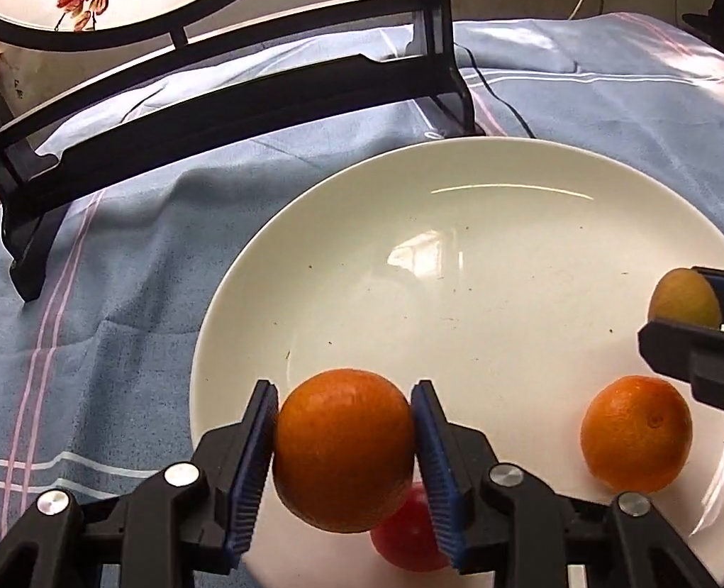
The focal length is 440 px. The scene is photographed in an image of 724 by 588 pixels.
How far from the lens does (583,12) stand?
79.6 centimetres

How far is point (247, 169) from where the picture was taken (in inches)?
11.87

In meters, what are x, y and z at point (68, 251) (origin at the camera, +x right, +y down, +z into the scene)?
(-0.223, -0.032, 0.277)

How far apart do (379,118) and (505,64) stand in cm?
16.1

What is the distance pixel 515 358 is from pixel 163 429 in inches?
6.35

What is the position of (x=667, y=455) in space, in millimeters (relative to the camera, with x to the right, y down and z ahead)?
(99, 52, 108)

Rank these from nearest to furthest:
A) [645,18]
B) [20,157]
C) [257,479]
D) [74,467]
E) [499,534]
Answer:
[499,534] → [257,479] → [74,467] → [20,157] → [645,18]

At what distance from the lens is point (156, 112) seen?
264 millimetres

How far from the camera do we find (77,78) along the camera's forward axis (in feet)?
2.592

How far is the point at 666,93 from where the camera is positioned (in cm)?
32.0

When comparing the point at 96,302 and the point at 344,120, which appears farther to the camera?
the point at 344,120

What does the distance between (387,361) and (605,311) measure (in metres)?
0.105

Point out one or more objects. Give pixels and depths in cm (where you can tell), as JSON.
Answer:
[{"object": "white plate", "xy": [462, 245], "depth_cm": 22.1}, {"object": "black stand", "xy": [221, 54]}]

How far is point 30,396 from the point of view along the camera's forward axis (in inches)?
7.68

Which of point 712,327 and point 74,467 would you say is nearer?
point 712,327

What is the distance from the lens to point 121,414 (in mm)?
183

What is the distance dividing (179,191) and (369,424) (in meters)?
0.251

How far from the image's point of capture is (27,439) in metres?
0.177
